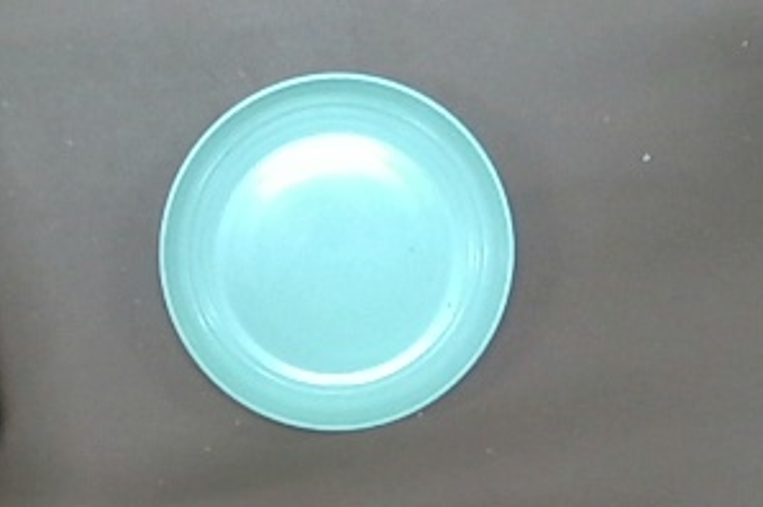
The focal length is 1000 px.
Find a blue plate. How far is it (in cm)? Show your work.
Position in the image: (336, 218)
Edge pixels: (211, 377), (462, 126)
Size in pixels = √((462 - 211)² + (377 - 126)²) = 355 px
Actual size ≈ 19.9 cm
Distance from the camera = focal length × actual size / size in pixels = 1000 × 19.9 / 355 = 56.1 cm
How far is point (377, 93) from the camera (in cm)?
54.4
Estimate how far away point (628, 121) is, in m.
0.567
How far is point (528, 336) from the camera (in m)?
0.589
